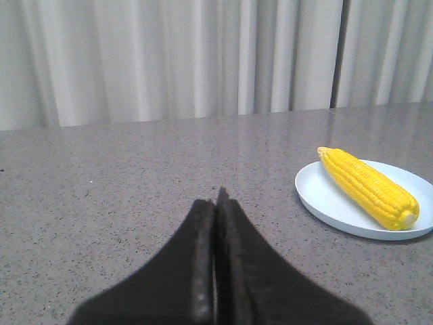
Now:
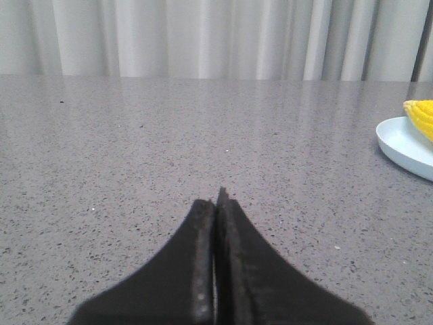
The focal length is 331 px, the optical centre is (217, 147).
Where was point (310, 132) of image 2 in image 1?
[243, 182]
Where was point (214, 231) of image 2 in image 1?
on the gripper
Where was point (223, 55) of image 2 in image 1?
[162, 97]
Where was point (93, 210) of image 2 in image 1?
[51, 308]
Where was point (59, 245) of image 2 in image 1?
out of view
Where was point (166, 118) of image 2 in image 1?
[112, 180]
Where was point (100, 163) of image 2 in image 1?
[51, 249]
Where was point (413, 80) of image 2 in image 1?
[331, 107]
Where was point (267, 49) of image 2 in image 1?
[202, 90]
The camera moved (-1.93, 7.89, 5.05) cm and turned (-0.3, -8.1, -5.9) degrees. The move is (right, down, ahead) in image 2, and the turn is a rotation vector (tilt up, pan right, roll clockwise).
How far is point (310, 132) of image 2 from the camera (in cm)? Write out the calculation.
In image 1: (243, 182)
Lens distortion: small
With the camera's turn undone = (243, 182) rotated by (0.3, 8.1, 5.9) degrees = (287, 186)
Shift in y = 186 - 132 = 54 px
Pixels from centre = 186 - 147 = 39 px
Depth = (focal length * move down - pixels from centre * move ahead) / shift = (331 * 7.89 - 39 * 5.05) / 54 = (2611.59 - 196.95) / 54 = 2414.64 / 54 = 44.7 cm
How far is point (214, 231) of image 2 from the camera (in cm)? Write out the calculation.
In image 1: it moves with the camera, so can't triangulate
Depth by eye ≈ 10.9 cm
